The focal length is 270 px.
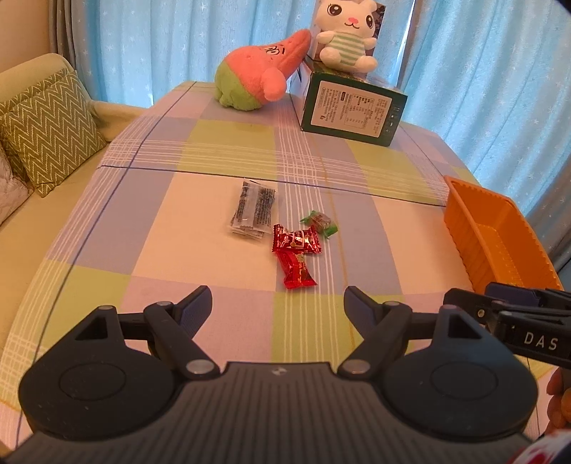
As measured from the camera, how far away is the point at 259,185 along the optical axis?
1.086 ft

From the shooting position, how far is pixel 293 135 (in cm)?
48.3

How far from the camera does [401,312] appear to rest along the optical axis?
0.088 meters

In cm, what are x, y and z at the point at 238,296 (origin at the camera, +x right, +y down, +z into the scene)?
(-3.8, 6.7, 24.6)

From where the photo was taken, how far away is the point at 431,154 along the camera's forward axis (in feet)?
1.857

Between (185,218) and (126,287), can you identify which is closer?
(126,287)

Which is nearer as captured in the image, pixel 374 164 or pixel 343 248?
pixel 343 248

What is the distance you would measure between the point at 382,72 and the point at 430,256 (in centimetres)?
57.7

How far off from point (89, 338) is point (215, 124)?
1.510ft

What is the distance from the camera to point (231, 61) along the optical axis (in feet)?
1.544

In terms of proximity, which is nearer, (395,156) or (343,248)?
(343,248)

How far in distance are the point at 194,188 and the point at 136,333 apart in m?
0.273

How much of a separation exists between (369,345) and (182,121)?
1.646 feet

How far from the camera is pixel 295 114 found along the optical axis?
1.830 feet

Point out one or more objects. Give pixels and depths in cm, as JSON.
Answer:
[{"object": "orange tray", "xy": [464, 228], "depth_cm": 32.0}, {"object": "green candy", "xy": [319, 222], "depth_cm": 31.1}]

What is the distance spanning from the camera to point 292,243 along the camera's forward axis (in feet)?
0.936

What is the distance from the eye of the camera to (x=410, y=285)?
0.287 meters

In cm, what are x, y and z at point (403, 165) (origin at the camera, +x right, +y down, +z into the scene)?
(25.3, -12.3, 49.0)
